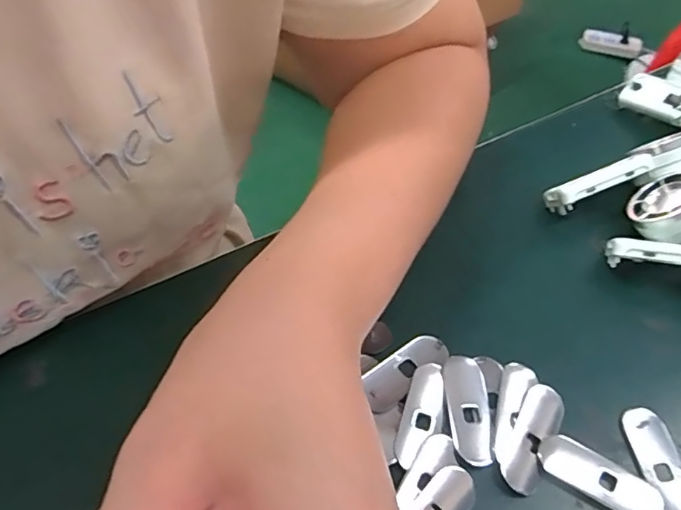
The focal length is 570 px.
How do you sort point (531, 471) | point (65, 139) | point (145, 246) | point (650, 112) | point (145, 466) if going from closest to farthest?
point (145, 466) → point (65, 139) → point (531, 471) → point (145, 246) → point (650, 112)

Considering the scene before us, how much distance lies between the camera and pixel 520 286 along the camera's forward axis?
0.30 m

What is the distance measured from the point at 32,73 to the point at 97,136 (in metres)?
0.03

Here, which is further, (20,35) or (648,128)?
(648,128)

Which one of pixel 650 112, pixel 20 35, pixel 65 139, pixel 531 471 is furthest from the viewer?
pixel 650 112

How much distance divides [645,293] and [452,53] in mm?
162

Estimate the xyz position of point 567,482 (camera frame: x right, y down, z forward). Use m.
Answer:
(0.095, 0.094, 0.226)

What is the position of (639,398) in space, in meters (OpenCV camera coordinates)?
(0.138, 0.066, 0.251)

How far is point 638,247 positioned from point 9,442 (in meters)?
0.30

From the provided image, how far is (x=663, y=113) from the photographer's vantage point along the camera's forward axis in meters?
0.36

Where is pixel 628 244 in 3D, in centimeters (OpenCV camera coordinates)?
(14.6, -0.5, 28.1)

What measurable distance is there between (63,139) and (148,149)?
3.0cm

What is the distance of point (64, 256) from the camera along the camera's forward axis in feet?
0.76

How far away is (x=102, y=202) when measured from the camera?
22.5 centimetres

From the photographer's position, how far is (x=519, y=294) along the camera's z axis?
0.985 ft

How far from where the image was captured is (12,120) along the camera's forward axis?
0.644ft

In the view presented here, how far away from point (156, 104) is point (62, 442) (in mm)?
147

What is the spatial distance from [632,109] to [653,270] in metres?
0.14

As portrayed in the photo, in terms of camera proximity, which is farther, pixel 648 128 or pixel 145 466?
pixel 648 128

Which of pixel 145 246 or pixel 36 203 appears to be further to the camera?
pixel 145 246

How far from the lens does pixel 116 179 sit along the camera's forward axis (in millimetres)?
222

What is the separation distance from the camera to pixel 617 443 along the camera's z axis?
0.783 feet

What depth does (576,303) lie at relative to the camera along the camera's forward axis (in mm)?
291
